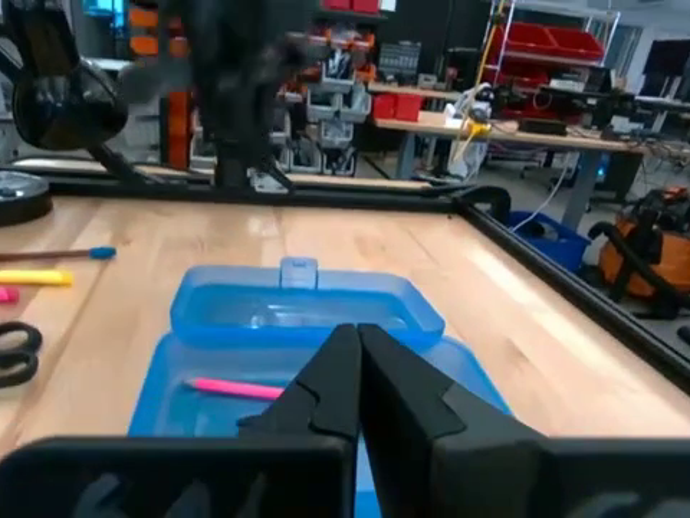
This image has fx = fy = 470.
| the spot at pixel x=559, y=131 distance from viewpoint | 2.68 m |
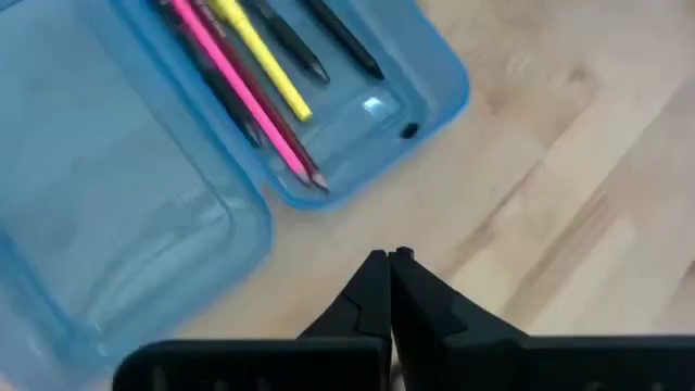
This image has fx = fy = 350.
| the spot at pixel x=317, y=297 distance from viewpoint | 0.20 m |
